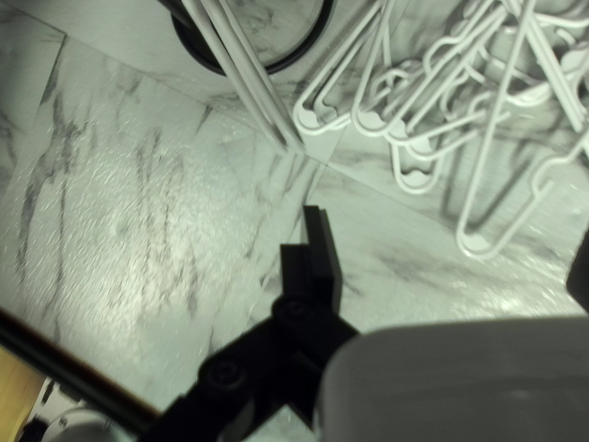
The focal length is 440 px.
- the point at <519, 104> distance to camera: 39.1 centimetres
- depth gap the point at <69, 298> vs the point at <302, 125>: 7.4 centimetres
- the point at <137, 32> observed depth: 45.2 centimetres
